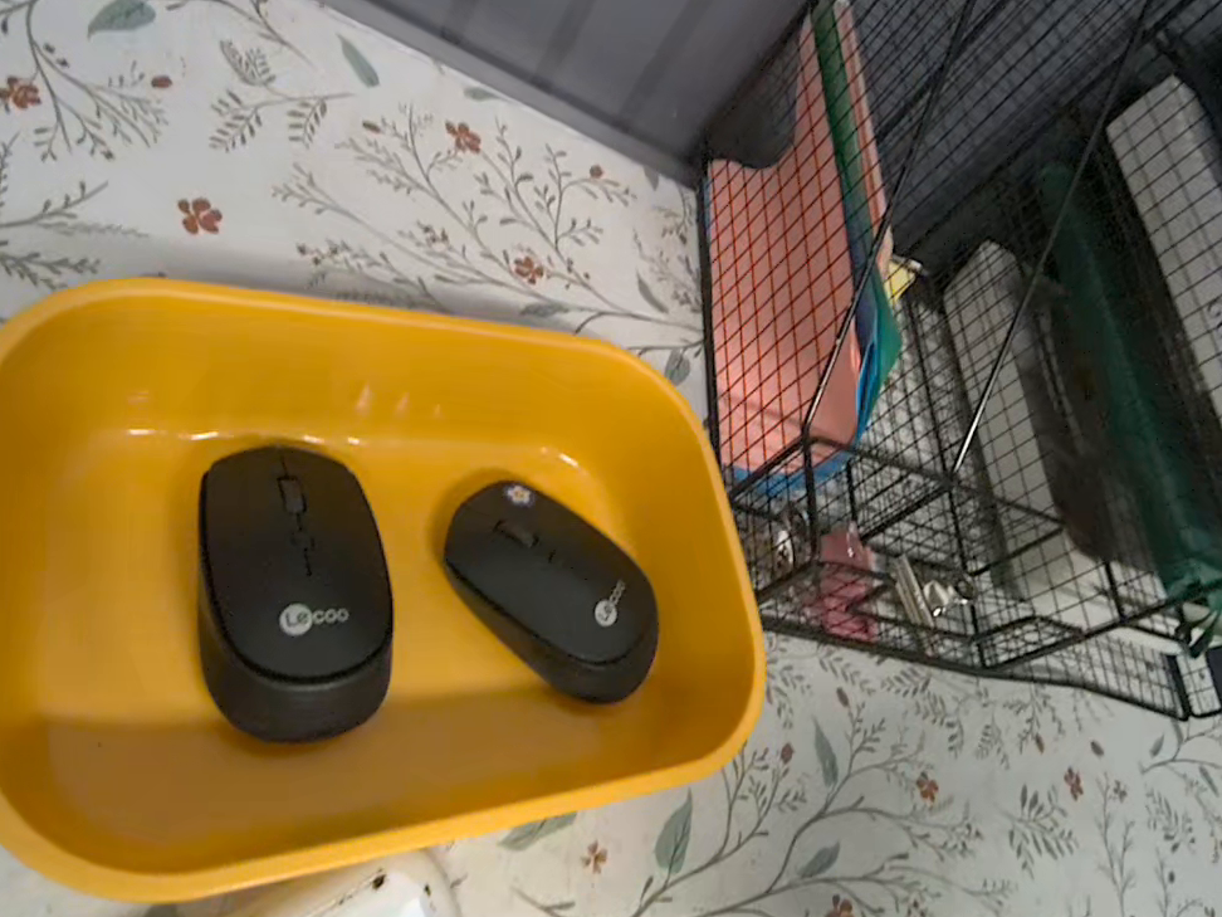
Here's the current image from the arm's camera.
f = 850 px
<question>If the robot picked up the smaller black mouse located at column 552, row 590, which horizontal direction would it need to carry it to reach the larger black mouse located at column 292, row 590?
Options: left | right</question>
<answer>left</answer>
<question>Is the smaller black mouse located at column 552, row 590 over 4 in across?
Options: Yes | No</question>
<answer>No</answer>
